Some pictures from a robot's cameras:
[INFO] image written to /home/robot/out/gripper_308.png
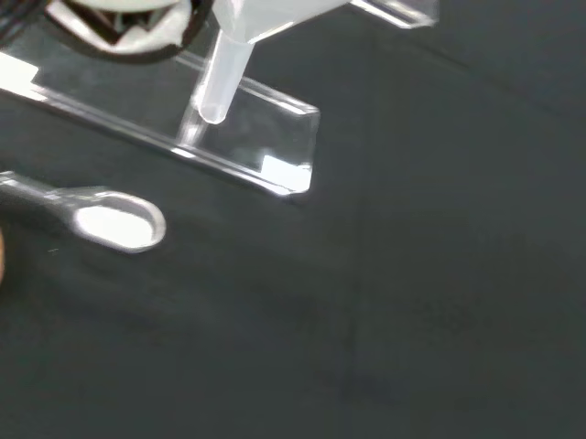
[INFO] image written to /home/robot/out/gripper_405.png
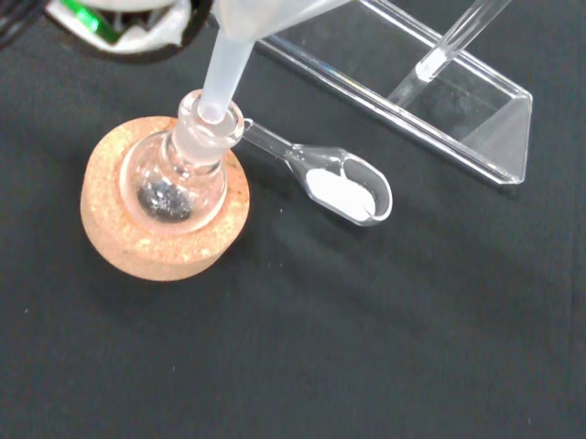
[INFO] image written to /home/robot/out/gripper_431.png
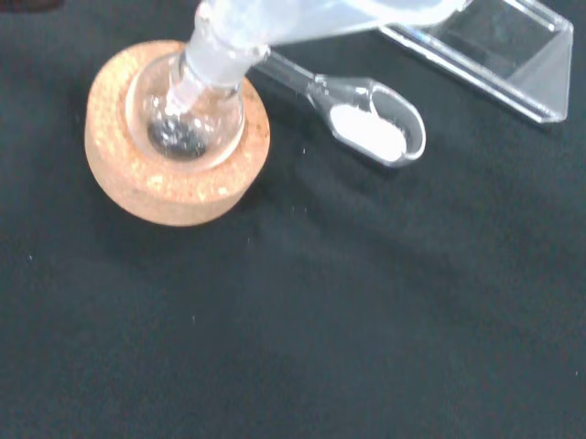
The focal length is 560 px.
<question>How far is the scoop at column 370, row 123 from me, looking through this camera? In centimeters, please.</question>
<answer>31.2 centimeters</answer>
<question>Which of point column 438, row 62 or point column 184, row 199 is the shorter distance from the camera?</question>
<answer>Point column 184, row 199</answer>
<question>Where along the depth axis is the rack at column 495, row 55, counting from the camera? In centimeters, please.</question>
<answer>38.4 centimeters</answer>
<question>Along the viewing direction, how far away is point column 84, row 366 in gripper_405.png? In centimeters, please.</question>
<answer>25.3 centimeters</answer>
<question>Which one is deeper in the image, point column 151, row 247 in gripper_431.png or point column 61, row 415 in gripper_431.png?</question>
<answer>Point column 151, row 247 in gripper_431.png</answer>
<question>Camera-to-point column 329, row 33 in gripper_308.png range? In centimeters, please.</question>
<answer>57.9 centimeters</answer>
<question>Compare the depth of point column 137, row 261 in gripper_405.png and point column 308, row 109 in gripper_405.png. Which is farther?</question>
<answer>Point column 308, row 109 in gripper_405.png</answer>
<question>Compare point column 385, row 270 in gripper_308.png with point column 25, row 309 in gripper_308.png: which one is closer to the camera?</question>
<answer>Point column 25, row 309 in gripper_308.png</answer>
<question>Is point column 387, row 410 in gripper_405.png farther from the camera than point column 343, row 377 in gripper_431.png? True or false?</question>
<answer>True</answer>
